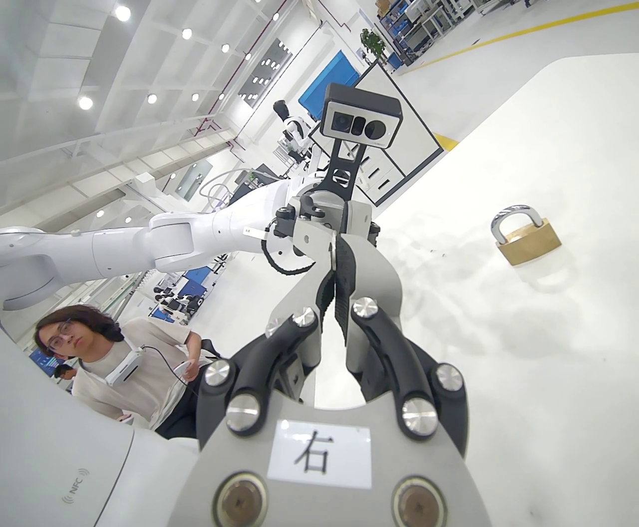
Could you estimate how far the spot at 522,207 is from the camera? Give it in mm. about 189 millimetres
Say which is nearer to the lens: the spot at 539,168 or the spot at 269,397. the spot at 269,397
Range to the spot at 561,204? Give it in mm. about 219 millimetres
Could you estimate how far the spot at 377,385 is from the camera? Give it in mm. about 78 millimetres
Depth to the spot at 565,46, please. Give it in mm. about 1503 millimetres
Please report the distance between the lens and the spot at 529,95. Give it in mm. about 353 millimetres
